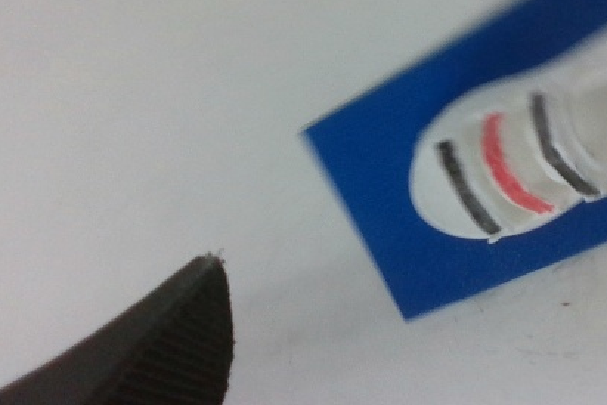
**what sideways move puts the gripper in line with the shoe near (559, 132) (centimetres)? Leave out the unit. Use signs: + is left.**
-4.8

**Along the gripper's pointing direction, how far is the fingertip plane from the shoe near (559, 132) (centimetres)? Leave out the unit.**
10.4

